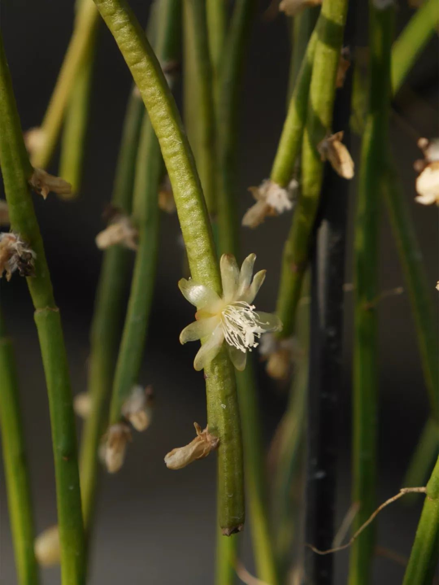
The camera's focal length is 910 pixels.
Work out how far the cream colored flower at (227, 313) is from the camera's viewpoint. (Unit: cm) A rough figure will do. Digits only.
12
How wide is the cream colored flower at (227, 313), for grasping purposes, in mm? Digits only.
16
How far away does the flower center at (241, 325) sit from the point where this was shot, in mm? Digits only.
122
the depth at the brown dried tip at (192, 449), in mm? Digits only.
115
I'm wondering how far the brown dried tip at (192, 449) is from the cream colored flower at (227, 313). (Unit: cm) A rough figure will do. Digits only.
2
